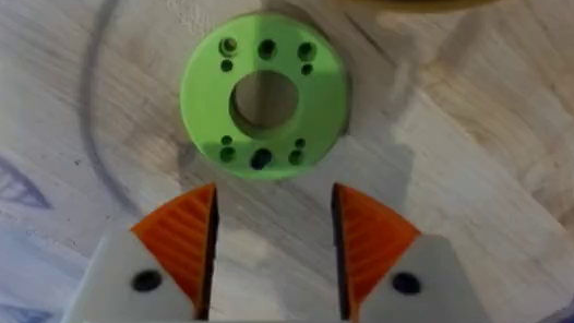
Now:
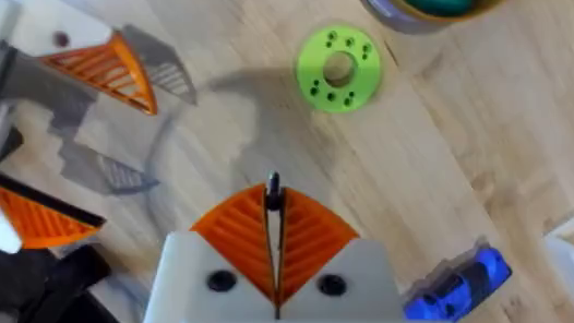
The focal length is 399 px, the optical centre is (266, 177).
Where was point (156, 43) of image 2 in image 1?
out of view
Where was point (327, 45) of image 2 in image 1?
[225, 67]
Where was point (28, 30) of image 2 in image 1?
out of view
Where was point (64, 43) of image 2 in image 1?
out of view
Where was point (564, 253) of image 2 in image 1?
out of view
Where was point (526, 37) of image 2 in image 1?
out of view
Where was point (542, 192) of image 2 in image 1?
out of view
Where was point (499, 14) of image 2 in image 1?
out of view
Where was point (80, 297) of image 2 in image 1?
hidden
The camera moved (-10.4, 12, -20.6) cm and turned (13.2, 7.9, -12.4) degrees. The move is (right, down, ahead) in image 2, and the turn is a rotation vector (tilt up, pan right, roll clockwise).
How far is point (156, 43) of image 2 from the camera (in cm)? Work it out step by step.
Match in image 1: out of view, so can't triangulate
Depth ≈ 41.7 cm
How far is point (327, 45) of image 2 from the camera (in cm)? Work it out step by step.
Match in image 1: (225, 67)
Lens distortion: small
Corrected for the turn = (225, 67) rotated by (-13.2, -7.9, 12.4) degrees = (186, 148)
Parallax in x = 186 - 327 = -141 px
Pixels from centre = 186 - 266 = -80 px
Depth = (focal length × move right - pixels from centre × move ahead) / parallax = (399 × (-10.4) - (-80) × (-20.6)) / (-141) = (-4149.6 - 1648) / (-141) = -5797.6 / (-141) = 41.1 cm
